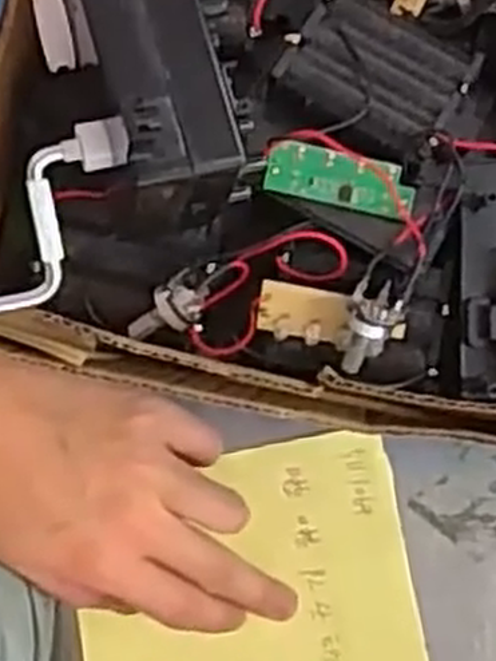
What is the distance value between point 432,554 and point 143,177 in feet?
0.819

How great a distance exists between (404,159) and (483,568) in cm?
20.6

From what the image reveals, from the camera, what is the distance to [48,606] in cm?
45.3

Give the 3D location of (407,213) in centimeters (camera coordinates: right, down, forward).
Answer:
(5.1, -3.8, 33.4)

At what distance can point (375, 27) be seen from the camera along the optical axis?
0.344 m

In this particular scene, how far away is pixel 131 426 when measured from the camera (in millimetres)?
403

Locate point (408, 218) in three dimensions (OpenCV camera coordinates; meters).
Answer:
(0.052, -0.036, 0.334)

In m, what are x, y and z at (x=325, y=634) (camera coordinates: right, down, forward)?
(0.034, 0.130, 0.456)

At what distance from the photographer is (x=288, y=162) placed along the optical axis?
33.4cm

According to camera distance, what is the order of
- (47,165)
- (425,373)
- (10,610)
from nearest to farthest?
(47,165), (425,373), (10,610)

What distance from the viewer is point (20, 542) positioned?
396 millimetres

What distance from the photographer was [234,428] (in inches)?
18.45

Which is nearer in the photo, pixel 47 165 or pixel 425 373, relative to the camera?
pixel 47 165

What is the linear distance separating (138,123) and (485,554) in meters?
0.272

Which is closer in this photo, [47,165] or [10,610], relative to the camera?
[47,165]

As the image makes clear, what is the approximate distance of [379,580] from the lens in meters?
0.458

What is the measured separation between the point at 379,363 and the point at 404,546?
14.2cm

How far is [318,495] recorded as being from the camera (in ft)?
1.518

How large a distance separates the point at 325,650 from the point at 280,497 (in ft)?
0.222

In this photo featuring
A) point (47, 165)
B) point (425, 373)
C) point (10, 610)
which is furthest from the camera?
point (10, 610)

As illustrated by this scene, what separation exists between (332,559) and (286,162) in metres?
0.200

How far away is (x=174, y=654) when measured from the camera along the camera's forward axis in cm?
45.5
